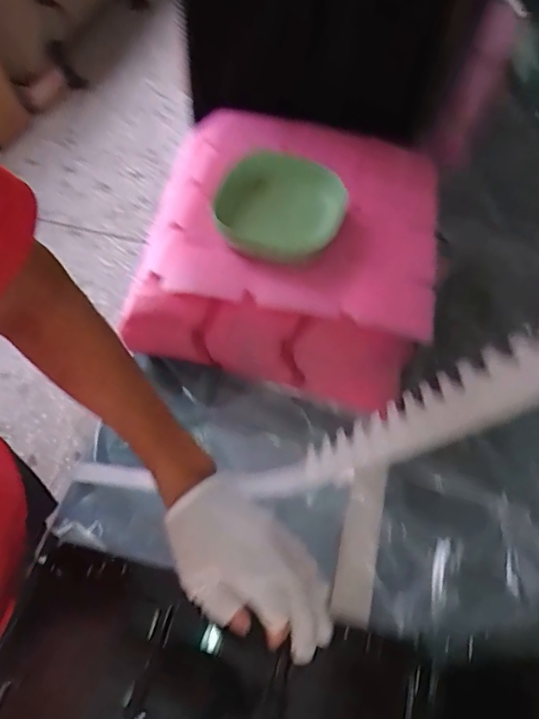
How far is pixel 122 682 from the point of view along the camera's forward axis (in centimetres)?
45.3

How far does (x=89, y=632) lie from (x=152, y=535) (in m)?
0.107

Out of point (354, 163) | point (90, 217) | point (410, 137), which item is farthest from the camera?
point (90, 217)

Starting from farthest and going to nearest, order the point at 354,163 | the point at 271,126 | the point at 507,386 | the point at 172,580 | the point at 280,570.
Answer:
the point at 271,126 > the point at 354,163 > the point at 172,580 > the point at 280,570 > the point at 507,386

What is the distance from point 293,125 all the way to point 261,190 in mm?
152

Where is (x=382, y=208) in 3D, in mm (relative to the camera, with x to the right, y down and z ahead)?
(130, -173, 606)

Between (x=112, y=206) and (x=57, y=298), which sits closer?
(x=57, y=298)

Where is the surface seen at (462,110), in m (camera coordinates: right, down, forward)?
(0.307, -0.396, 0.839)

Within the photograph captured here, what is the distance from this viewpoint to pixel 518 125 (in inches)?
33.67

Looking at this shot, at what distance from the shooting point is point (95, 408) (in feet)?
1.436

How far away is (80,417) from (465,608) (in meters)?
1.061

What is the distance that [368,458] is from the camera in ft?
1.226

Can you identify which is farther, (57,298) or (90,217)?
(90,217)

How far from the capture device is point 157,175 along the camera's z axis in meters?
1.792

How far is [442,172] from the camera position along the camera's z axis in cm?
96.8

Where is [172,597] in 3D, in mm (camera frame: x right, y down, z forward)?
(-87, 213, 475)

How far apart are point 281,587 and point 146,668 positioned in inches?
6.60

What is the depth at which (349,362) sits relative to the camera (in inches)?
22.83

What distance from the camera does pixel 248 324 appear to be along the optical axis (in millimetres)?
572

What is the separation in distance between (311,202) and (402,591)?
1.391ft

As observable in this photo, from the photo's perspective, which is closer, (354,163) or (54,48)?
(354,163)

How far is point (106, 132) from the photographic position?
5.902 ft

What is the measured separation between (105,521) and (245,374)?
22.5 cm
